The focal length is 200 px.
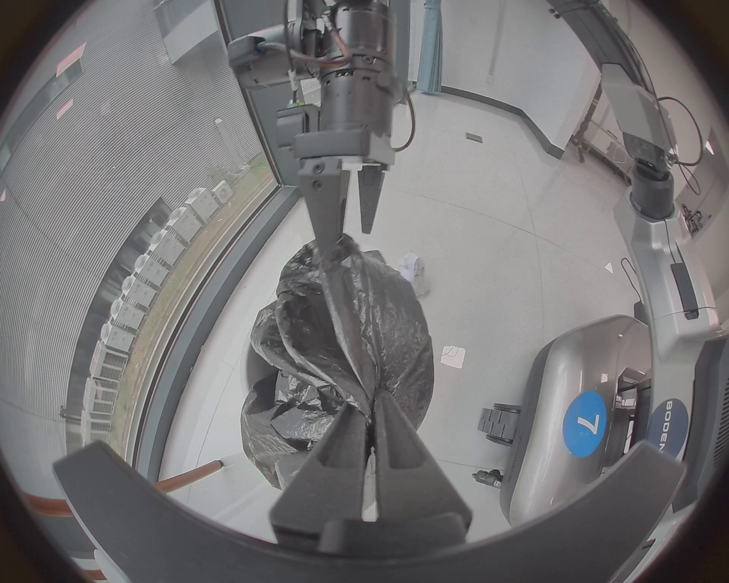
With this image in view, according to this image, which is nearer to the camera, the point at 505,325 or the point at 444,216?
the point at 505,325

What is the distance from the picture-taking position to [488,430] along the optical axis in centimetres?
30.1

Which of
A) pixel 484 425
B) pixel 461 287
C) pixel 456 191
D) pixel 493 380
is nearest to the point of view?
pixel 484 425

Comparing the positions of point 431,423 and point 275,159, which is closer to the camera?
point 431,423

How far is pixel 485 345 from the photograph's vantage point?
46.0 centimetres

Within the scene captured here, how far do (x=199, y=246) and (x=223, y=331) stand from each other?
0.913 ft

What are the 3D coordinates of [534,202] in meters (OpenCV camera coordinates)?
(0.812, -0.429, 0.707)

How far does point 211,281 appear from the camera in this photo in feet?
1.73

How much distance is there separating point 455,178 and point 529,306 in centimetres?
61.8

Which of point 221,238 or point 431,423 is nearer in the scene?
point 431,423

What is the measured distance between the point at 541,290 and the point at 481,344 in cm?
31.8

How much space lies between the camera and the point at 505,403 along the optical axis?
0.39m

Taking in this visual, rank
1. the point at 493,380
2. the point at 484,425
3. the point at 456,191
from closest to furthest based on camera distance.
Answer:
the point at 484,425 → the point at 493,380 → the point at 456,191

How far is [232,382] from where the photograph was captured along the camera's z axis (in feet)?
1.45

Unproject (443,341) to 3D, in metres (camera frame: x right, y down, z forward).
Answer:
(0.200, 0.125, 0.472)

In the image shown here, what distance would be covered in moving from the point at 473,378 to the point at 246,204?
0.90 metres

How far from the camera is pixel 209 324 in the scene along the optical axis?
1.628 ft

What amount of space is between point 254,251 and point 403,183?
0.63 meters

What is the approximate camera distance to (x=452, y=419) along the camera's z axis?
389 millimetres

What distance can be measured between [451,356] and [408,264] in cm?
25.4

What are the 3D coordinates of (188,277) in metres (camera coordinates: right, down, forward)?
(-0.551, -0.046, 0.488)

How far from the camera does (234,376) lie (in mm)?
450

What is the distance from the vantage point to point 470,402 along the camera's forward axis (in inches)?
15.87
